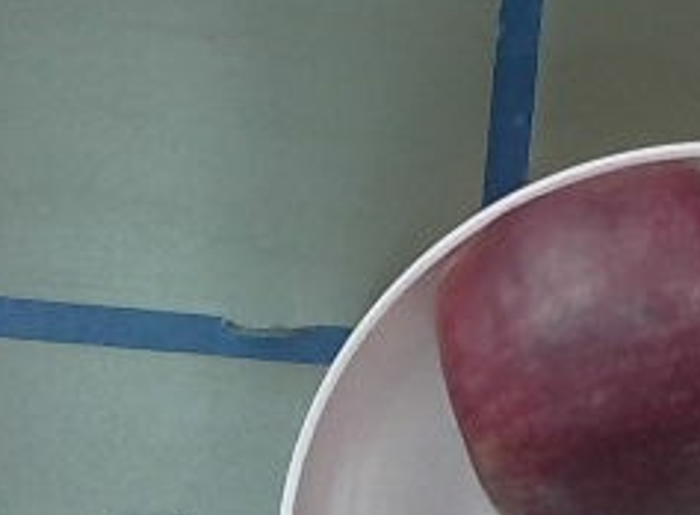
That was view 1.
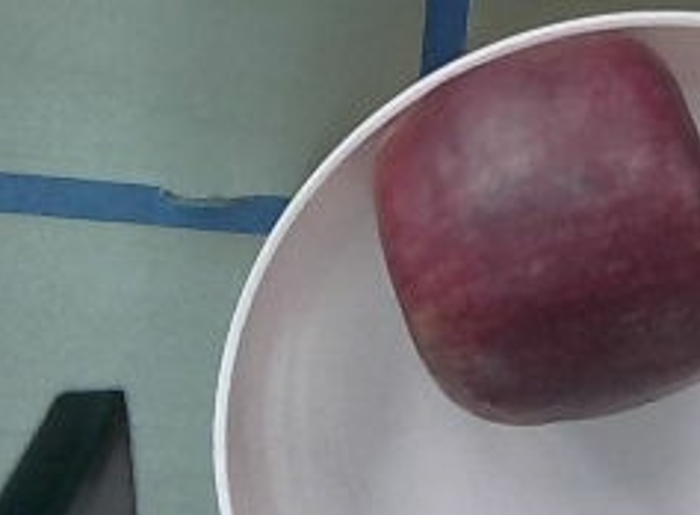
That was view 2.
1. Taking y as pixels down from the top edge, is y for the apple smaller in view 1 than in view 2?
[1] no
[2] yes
1
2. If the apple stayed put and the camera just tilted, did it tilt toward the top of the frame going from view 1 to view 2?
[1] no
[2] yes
1
